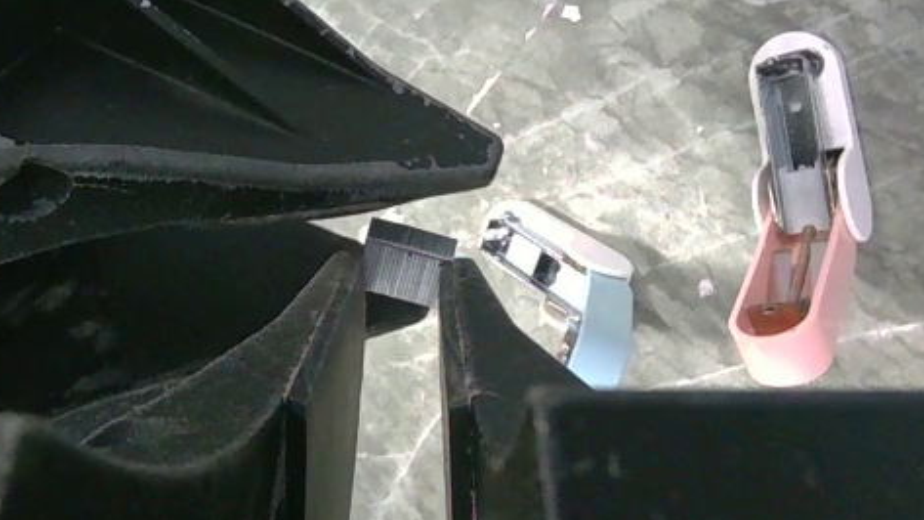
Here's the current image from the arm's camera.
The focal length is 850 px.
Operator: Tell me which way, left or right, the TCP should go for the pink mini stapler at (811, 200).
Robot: right
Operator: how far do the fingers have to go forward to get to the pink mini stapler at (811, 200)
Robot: 7.1 centimeters
